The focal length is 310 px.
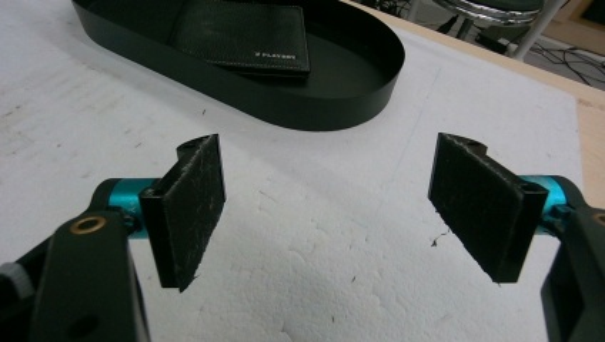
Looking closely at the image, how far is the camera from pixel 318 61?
27.8cm

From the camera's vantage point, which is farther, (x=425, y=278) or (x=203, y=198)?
(x=425, y=278)

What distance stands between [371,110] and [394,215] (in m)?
0.082

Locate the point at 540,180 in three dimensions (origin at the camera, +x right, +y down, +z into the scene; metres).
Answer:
(0.067, 0.003, 0.086)

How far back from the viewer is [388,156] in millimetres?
215

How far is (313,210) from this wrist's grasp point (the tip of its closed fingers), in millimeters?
69

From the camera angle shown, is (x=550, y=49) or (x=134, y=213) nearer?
(x=134, y=213)

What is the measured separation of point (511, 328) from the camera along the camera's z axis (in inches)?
5.95

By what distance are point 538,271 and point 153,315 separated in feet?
0.661

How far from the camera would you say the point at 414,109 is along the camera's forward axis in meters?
0.252

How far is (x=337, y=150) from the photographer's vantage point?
0.695 ft

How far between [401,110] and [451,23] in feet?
2.633

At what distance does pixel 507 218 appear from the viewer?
0.078 m

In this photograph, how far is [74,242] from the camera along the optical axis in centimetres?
6.2

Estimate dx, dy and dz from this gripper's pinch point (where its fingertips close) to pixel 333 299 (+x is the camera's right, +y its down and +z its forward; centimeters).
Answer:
(0.6, 5.6, 3.7)

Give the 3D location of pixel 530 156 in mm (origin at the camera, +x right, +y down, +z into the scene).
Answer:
(173, -11, 233)

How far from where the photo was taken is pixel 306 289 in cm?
15.0

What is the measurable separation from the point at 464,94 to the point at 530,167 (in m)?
0.085

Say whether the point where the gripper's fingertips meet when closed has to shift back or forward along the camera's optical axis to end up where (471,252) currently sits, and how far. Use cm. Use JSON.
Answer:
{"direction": "back", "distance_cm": 1.9}

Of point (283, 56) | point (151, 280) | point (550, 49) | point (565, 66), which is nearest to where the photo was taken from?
point (151, 280)

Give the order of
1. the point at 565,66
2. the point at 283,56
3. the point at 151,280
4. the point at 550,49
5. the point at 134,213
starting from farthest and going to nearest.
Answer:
1. the point at 550,49
2. the point at 565,66
3. the point at 283,56
4. the point at 151,280
5. the point at 134,213

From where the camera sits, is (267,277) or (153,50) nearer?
(267,277)

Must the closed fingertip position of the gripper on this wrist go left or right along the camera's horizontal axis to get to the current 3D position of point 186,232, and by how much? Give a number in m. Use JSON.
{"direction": "left", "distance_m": 0.040}

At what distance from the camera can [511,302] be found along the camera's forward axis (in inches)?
6.26

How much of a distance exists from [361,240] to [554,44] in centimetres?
238.7

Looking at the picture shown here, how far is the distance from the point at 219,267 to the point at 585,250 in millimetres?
136

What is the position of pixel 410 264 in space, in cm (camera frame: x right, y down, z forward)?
(5.8, 5.0, 16.6)
